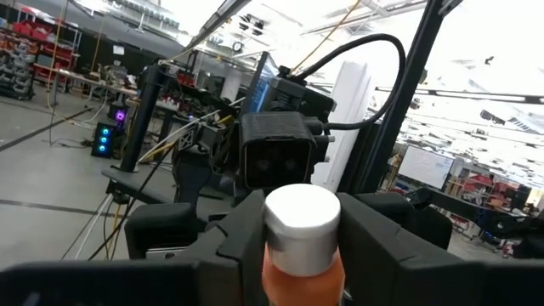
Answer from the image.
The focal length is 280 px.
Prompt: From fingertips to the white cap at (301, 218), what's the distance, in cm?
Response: 2.3 cm.

